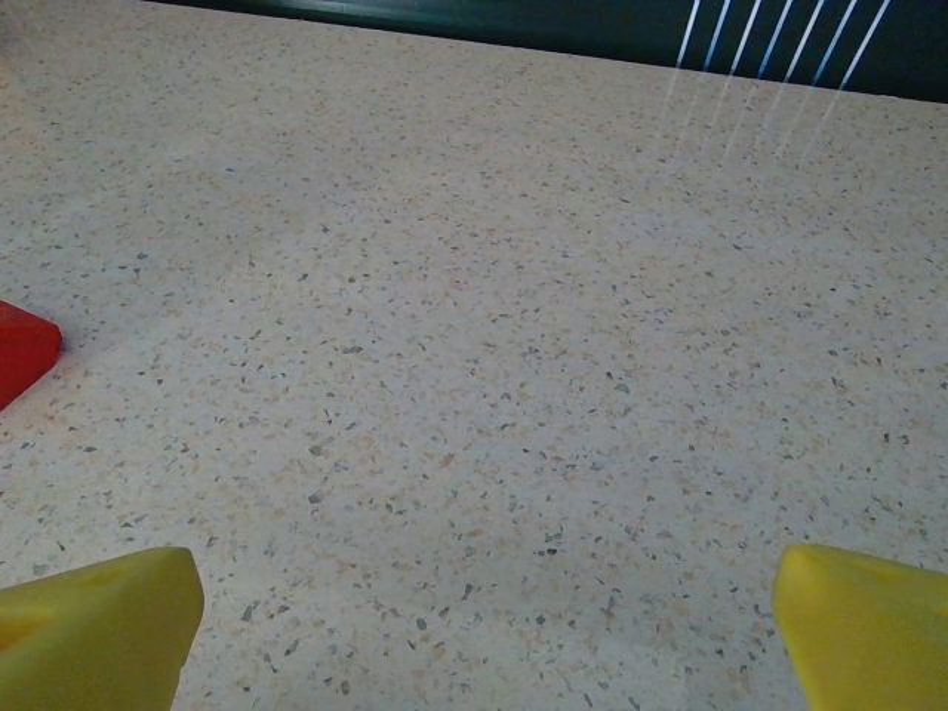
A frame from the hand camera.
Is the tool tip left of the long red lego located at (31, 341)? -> no
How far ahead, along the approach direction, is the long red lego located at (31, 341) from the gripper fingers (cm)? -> about 11.3 centimetres
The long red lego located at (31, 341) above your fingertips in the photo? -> yes
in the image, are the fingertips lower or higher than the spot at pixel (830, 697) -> higher
